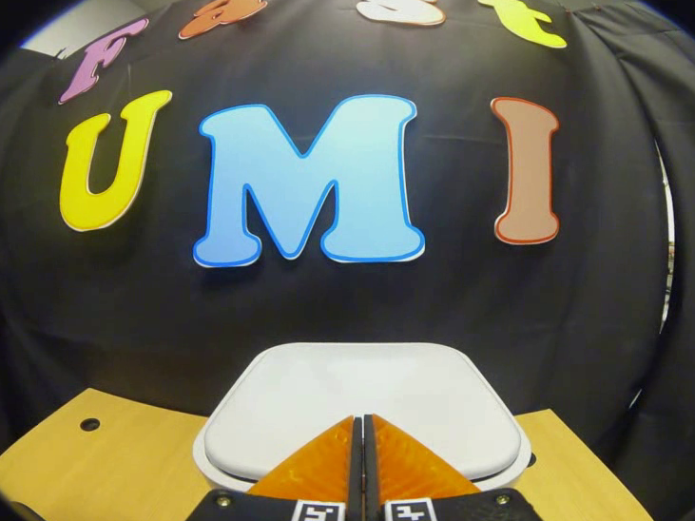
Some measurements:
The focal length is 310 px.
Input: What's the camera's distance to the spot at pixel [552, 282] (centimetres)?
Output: Roughly 45.5 centimetres.
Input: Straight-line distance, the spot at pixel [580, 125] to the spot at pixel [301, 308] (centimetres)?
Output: Roughly 65.6 centimetres.
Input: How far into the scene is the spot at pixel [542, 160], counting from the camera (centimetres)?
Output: Roughly 41.6 centimetres.
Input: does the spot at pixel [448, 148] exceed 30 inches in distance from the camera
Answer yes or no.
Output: No.
